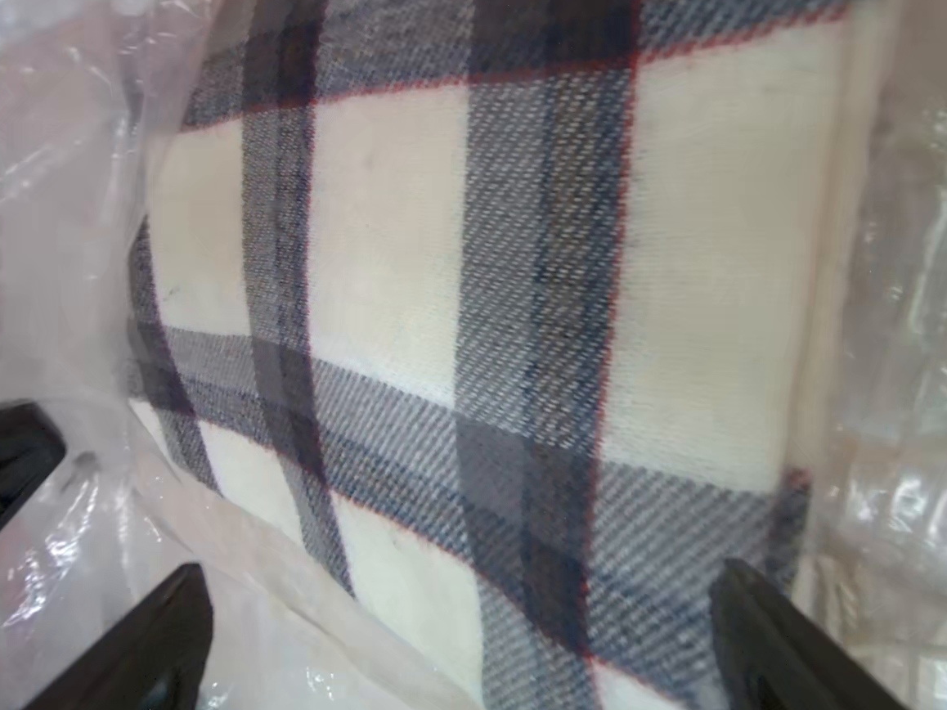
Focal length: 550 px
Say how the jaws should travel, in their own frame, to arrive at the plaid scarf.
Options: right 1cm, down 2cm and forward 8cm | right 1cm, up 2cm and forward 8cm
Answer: right 1cm, up 2cm and forward 8cm
